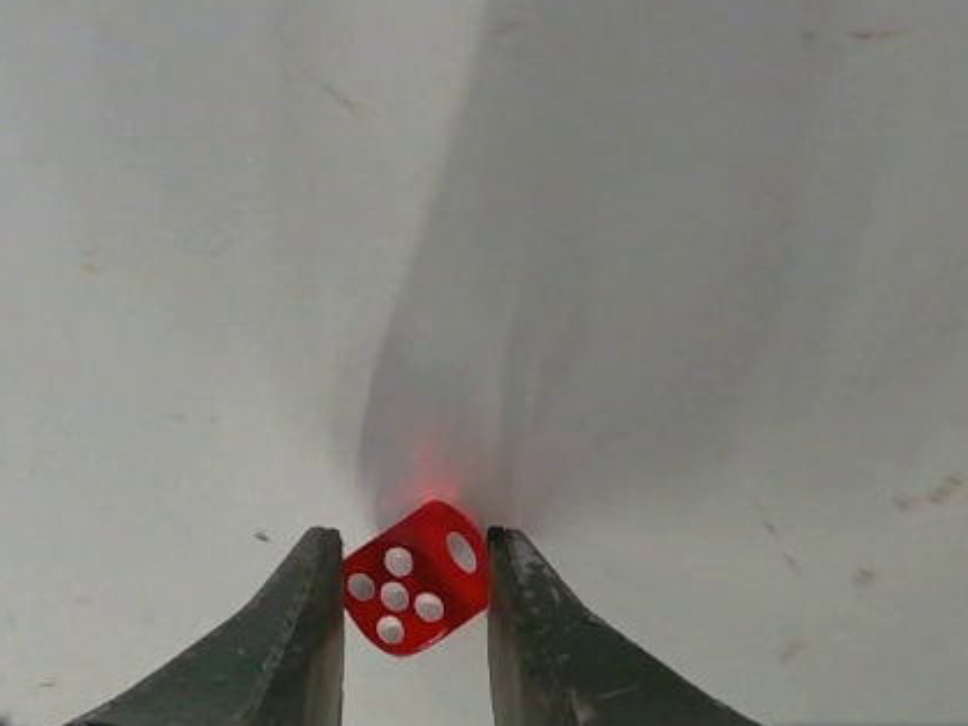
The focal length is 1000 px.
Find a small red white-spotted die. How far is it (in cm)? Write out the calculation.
Pixel: (417, 572)
Edges: (386, 532), (452, 630)
Apparent span = √((452 - 386)² + (630 - 532)²) = 118 px
Actual span ≈ 1.8 cm
Depth = focal length × actual span / apparent span = 1000 × 1.8 / 118 = 15.3 cm
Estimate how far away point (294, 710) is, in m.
0.083
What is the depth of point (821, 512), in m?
0.141
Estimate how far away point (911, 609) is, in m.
0.140
